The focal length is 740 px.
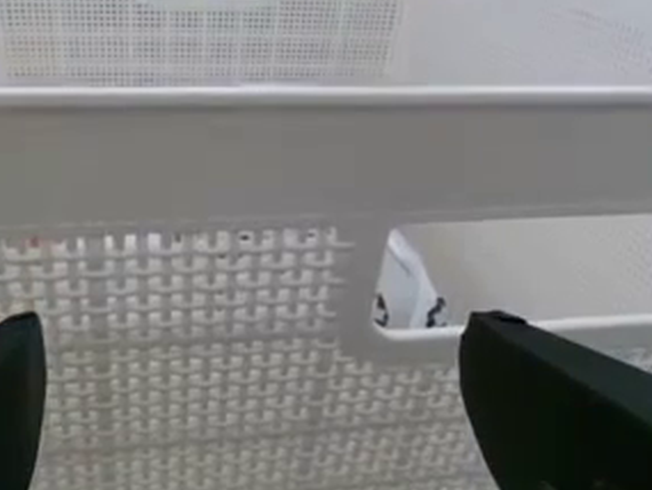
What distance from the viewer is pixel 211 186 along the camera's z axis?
116 mm

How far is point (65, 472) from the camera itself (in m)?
0.142

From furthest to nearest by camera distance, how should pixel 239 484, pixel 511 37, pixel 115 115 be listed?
1. pixel 511 37
2. pixel 239 484
3. pixel 115 115

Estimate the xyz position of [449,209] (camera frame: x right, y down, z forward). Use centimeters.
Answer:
(2.1, -0.6, 13.5)

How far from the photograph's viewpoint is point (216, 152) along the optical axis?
113mm

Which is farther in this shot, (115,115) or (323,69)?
(323,69)

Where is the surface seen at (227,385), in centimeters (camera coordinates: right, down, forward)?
(-1.9, 2.7, 14.2)

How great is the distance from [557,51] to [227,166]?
301 millimetres

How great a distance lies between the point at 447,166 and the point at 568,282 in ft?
0.861

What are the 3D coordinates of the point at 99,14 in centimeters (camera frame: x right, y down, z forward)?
(-13.6, -13.9, 42.5)

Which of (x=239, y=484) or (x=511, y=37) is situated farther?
(x=511, y=37)

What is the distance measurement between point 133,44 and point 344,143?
36.0cm

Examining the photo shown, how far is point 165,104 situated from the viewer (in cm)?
10.5

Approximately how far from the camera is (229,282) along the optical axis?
0.422 feet

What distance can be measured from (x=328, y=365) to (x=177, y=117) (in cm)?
6.2

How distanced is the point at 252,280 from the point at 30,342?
45 millimetres

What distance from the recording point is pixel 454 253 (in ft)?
1.520

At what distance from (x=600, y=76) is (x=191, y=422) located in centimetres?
27.7

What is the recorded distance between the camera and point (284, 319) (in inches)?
5.42

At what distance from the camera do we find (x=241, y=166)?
116 millimetres

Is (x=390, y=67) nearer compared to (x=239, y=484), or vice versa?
(x=239, y=484)

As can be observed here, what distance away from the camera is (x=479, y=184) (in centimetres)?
13.4

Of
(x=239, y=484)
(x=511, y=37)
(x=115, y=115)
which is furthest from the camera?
(x=511, y=37)
